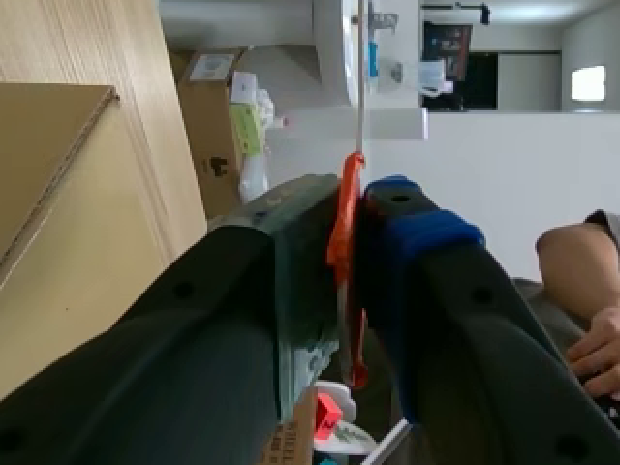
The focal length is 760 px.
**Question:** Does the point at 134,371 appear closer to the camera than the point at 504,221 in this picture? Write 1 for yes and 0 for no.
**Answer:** 1

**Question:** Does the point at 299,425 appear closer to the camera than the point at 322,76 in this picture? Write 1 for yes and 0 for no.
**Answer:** 1

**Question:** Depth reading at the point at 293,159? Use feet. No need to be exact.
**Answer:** about 8 feet

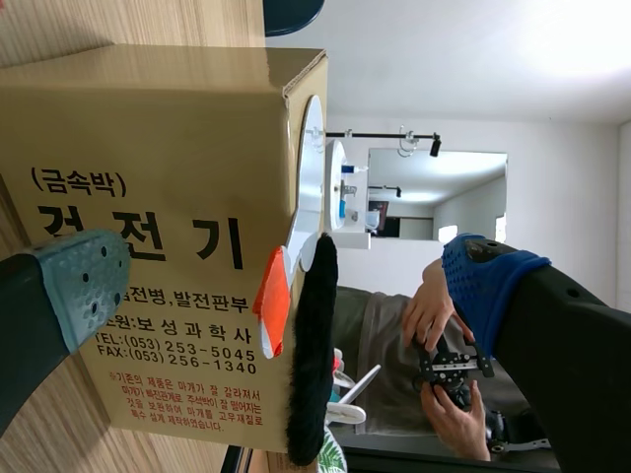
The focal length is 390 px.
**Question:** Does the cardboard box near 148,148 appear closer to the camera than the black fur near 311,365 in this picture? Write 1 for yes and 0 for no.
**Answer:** 1

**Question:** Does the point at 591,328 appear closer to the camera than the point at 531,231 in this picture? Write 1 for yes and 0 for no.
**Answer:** 1

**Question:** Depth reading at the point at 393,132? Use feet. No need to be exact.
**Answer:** about 8 feet

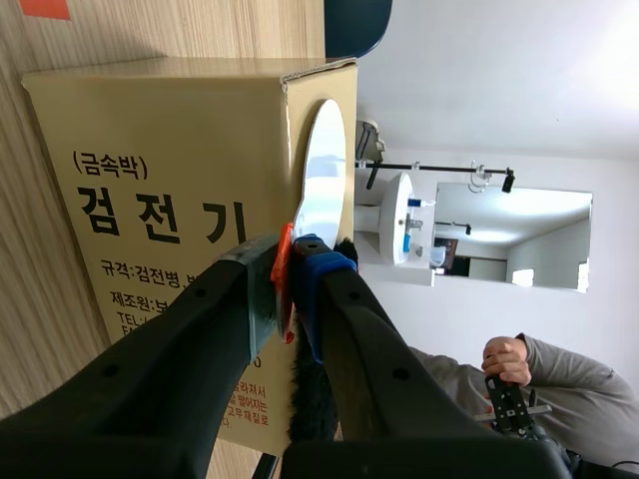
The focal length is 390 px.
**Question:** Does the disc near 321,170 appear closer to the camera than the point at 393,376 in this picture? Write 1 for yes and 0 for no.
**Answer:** 0

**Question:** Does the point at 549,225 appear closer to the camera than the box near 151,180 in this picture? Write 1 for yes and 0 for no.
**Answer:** 0

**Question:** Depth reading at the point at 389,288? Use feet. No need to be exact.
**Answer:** about 8 feet

